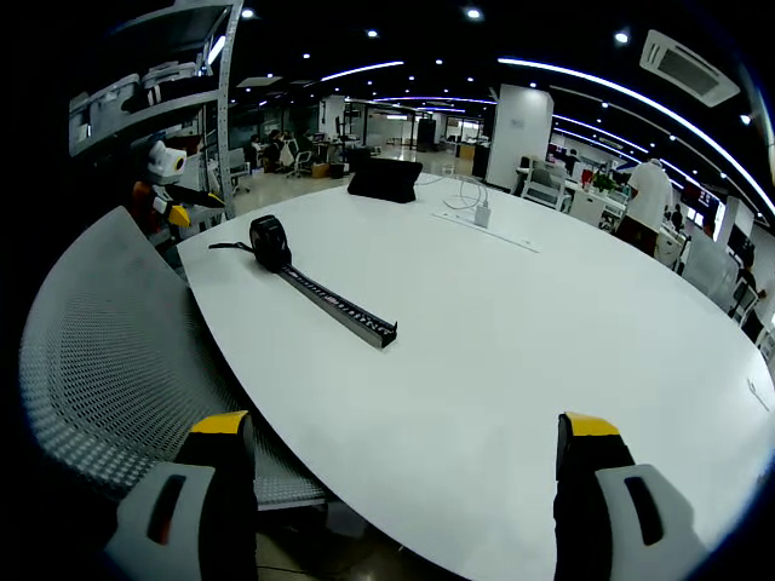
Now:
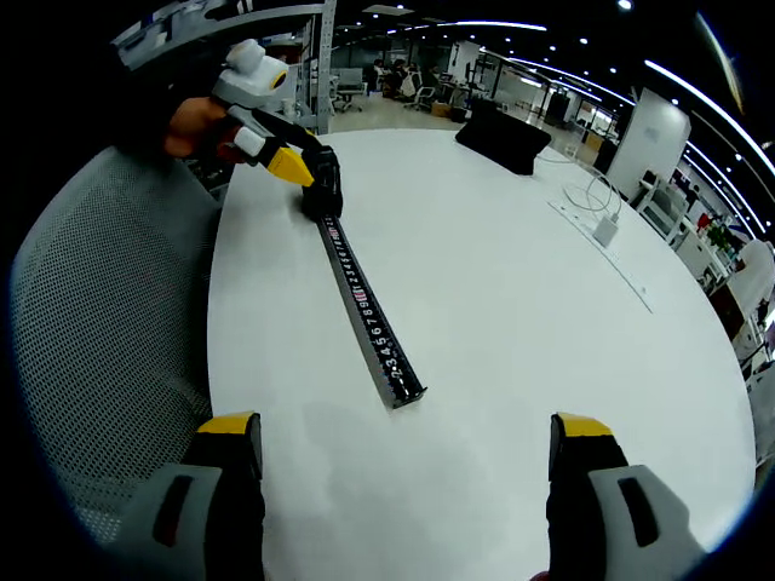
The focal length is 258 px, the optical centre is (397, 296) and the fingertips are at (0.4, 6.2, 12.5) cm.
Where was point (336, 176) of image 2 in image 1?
[283, 234]
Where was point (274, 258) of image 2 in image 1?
[255, 302]
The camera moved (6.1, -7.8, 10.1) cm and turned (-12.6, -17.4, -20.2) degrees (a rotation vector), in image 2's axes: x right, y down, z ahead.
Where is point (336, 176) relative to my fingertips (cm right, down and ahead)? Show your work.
In image 1: (283, 234)
Lens distortion: too large to triangulate
Estimated depth ≈ 28.0 cm
Right of the camera ≈ -7.4 cm
Down from the camera ≈ -14.5 cm
Offset = (right, down, depth) - fingertips = (-7.4, -14.5, 28.0) - (0.4, 6.2, 12.5) = (-7.8, -20.7, 15.5) cm
If I closed now, would that point be between the fingertips? no
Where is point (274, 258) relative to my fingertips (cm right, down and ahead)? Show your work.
In image 1: (255, 302)
Lens distortion: too large to triangulate
Estimated depth ≈ 26.5 cm
Right of the camera ≈ -13.9 cm
Down from the camera ≈ -4.3 cm
Offset = (right, down, depth) - fingertips = (-13.9, -4.3, 26.5) - (0.4, 6.2, 12.5) = (-14.3, -10.5, 14.0) cm
If I closed now, would that point be between the fingertips? no
